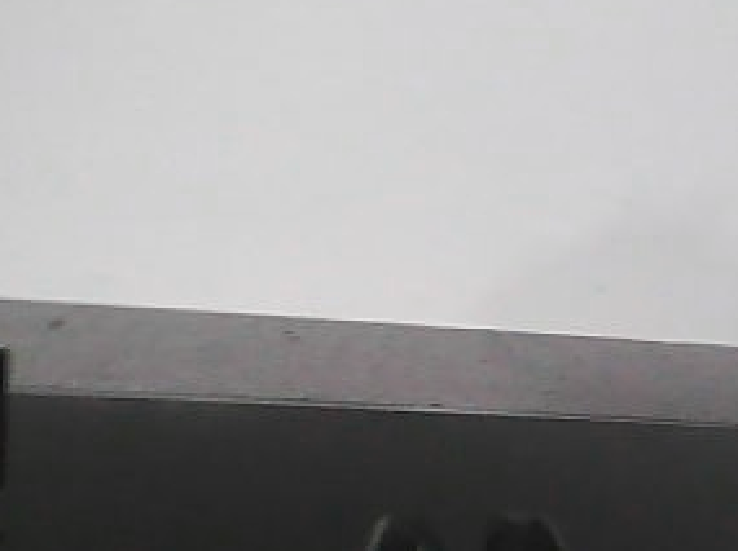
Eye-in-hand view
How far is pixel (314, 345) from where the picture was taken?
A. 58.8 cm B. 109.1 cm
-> A.
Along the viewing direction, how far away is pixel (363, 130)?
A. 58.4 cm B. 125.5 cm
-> A.
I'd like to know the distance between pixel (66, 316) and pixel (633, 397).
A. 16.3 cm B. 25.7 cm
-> B.
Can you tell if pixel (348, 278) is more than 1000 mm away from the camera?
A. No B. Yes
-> A.
